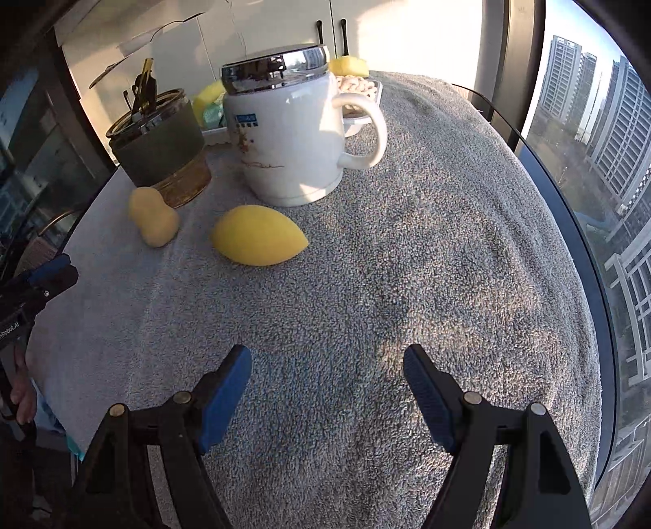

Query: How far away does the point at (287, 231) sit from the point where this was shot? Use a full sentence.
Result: From the lens, the point at (287, 231) is about 0.146 metres away.
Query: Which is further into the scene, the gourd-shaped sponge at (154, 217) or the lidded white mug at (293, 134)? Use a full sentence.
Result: Ranking the gourd-shaped sponge at (154, 217) and the lidded white mug at (293, 134) by depth, the farther comes out as the gourd-shaped sponge.
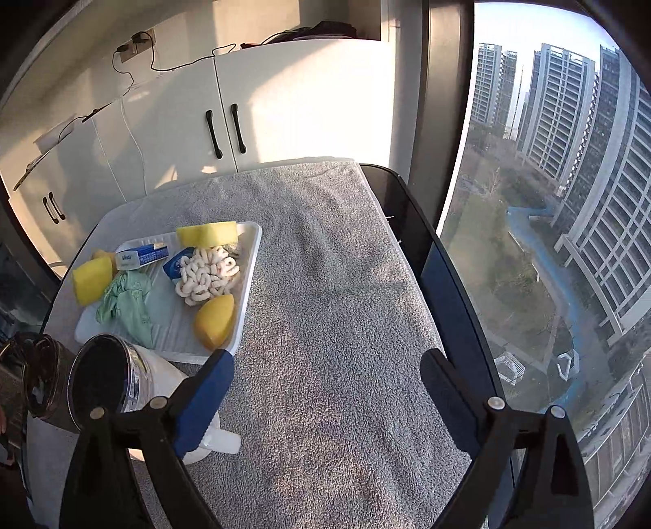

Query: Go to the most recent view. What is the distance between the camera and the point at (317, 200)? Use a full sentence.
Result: The distance from the camera to the point at (317, 200) is 0.393 metres.
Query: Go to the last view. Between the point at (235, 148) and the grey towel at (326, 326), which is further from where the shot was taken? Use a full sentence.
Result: When the grey towel at (326, 326) and the point at (235, 148) are compared by camera distance, the farther is the point at (235, 148).
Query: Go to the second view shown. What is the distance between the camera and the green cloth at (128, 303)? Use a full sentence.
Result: Looking through the camera, the green cloth at (128, 303) is about 0.235 metres away.
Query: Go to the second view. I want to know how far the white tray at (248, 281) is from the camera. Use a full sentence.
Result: The range from the camera to the white tray at (248, 281) is 0.250 metres.
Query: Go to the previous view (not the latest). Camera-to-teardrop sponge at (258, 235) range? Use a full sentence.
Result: Measured from the camera, the teardrop sponge at (258, 235) is 0.140 metres away.
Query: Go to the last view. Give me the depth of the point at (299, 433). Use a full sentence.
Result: Seen from the camera, the point at (299, 433) lies at a depth of 0.183 metres.
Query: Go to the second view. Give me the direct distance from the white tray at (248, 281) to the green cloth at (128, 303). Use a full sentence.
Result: From the white tray at (248, 281) to the green cloth at (128, 303) it is 0.165 metres.
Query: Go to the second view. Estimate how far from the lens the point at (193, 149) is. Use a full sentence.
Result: The point at (193, 149) sits 0.485 metres from the camera.
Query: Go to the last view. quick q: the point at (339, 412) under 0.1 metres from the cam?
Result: nope
